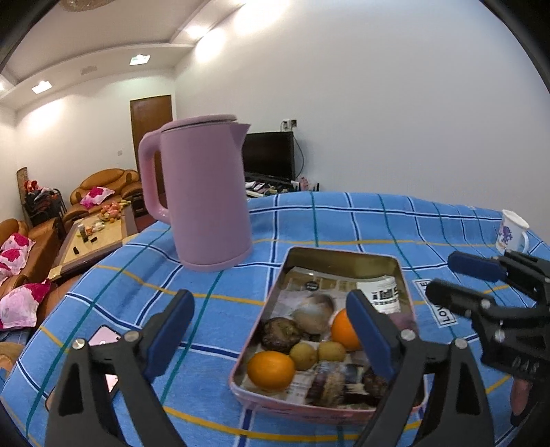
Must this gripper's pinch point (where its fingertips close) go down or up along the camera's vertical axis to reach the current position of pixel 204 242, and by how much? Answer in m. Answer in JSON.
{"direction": "up", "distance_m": 0.023}

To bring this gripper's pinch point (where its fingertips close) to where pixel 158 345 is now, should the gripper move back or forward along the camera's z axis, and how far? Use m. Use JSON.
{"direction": "back", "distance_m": 0.061}

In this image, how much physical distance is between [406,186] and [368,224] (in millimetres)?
1169

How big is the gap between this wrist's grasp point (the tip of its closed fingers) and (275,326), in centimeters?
7.9

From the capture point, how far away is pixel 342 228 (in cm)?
38.1

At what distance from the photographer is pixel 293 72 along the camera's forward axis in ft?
4.84

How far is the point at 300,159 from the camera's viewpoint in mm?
1796

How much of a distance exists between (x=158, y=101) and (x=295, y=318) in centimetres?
463.4

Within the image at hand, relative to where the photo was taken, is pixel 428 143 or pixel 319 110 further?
pixel 319 110

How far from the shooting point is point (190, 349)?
0.18 meters

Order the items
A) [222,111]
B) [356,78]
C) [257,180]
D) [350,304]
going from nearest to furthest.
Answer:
[350,304] < [356,78] < [257,180] < [222,111]

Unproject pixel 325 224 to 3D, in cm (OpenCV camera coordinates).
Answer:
(10.6, -2.0, 39.1)

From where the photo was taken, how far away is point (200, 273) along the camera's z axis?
312 mm

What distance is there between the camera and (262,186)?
1.97 m

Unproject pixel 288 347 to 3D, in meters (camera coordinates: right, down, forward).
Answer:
(0.018, 0.104, 0.174)

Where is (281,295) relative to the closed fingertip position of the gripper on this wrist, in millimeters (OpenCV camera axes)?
(15, 42, 128)

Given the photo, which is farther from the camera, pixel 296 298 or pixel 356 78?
pixel 356 78

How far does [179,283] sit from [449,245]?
523mm

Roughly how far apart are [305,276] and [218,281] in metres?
0.12

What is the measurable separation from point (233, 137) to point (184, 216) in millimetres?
132

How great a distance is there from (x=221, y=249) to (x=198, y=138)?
16.4 centimetres

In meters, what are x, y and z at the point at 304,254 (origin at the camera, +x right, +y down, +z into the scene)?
(0.047, 0.027, 0.282)

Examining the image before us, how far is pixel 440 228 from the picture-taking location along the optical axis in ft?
1.19

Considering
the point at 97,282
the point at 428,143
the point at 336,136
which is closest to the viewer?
the point at 97,282

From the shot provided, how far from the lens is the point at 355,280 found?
0.27 meters

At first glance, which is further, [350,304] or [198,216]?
[198,216]

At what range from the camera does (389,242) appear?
35.1cm
